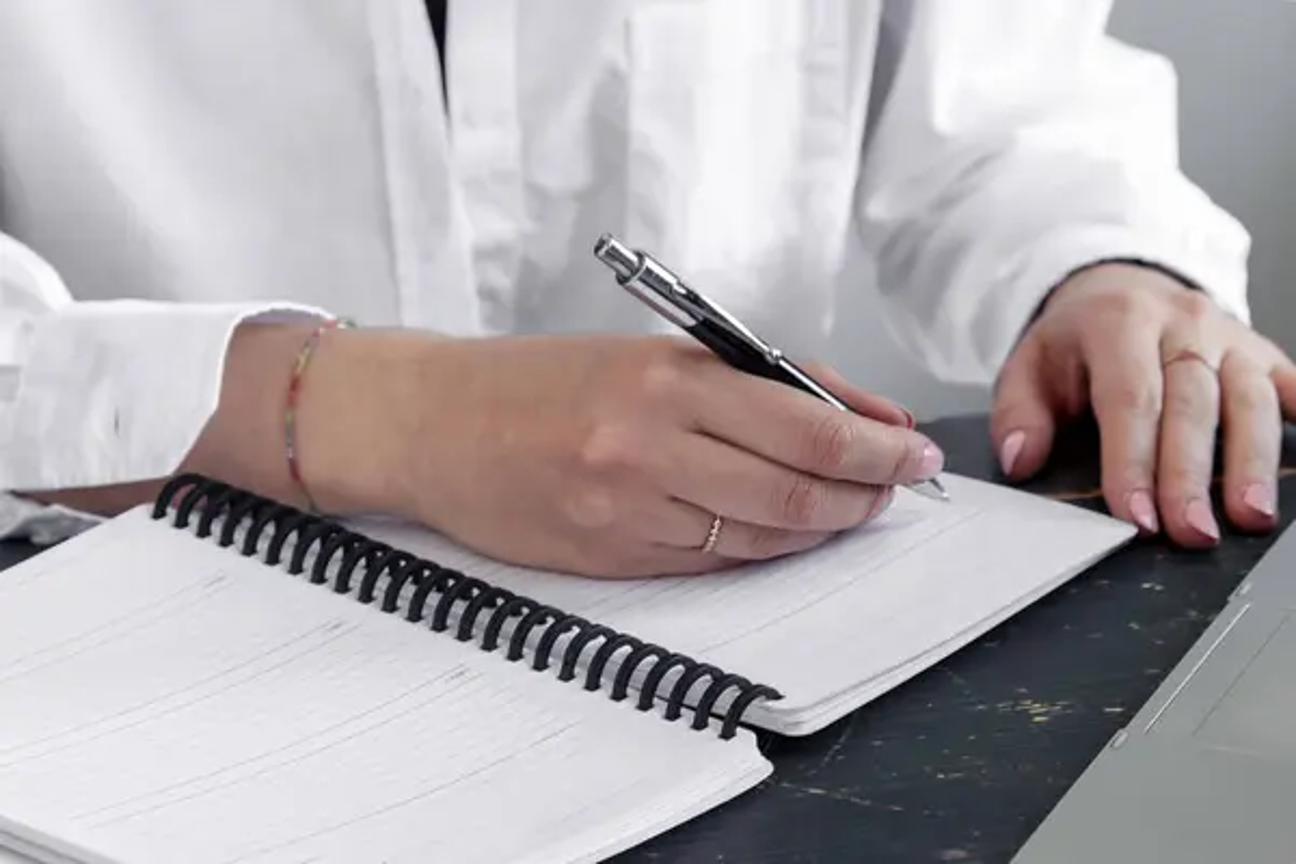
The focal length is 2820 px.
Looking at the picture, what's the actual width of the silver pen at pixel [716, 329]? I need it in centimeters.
1
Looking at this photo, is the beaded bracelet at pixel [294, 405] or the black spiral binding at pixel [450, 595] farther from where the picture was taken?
beaded bracelet
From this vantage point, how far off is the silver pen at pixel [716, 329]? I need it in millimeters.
747
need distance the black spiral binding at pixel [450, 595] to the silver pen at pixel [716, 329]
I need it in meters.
0.10
